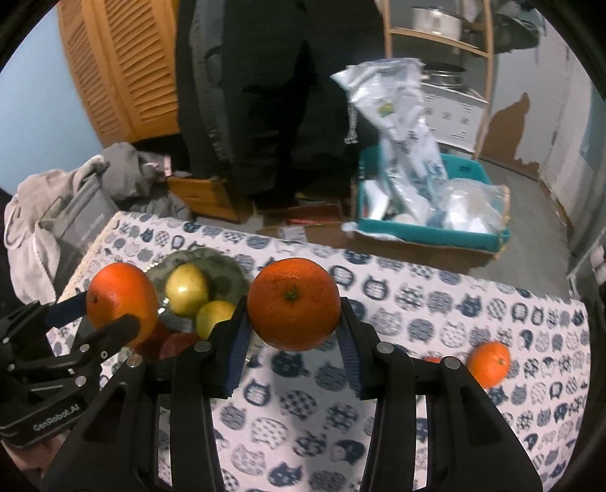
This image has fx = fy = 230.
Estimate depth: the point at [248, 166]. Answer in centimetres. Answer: Roughly 50.5 cm from the viewpoint.
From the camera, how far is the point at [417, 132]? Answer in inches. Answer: 17.1 in or so.
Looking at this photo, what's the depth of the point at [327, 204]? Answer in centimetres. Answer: About 77.1 cm.
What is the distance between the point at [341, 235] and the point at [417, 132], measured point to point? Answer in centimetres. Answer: About 36.9 cm apart.
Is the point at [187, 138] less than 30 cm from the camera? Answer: no
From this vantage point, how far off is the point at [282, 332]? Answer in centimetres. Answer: About 9.2 cm.
